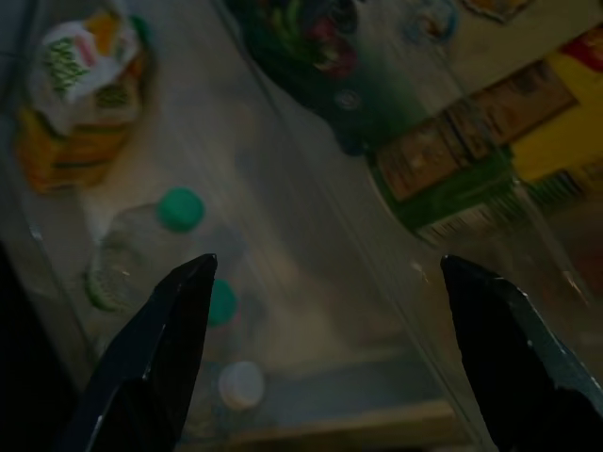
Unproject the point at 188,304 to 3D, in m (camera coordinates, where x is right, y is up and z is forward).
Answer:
(-0.026, -0.018, 0.086)

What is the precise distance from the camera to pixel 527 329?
72mm

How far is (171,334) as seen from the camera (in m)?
0.075

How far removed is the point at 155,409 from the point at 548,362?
7.0 centimetres

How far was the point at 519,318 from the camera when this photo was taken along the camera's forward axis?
74 mm

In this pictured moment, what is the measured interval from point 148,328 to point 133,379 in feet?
0.034

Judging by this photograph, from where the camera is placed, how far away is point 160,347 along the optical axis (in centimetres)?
7.0

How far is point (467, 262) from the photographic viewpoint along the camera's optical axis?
0.101 m

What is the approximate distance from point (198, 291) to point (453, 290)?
0.215 feet

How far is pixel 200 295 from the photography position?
3.71 inches

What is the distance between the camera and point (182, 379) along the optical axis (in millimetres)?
80

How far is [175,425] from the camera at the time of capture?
0.243ft

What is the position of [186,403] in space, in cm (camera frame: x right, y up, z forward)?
(-2.6, -3.8, 8.2)

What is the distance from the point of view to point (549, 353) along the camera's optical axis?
6.8 centimetres

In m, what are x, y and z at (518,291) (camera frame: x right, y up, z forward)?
(0.046, -0.014, 0.083)
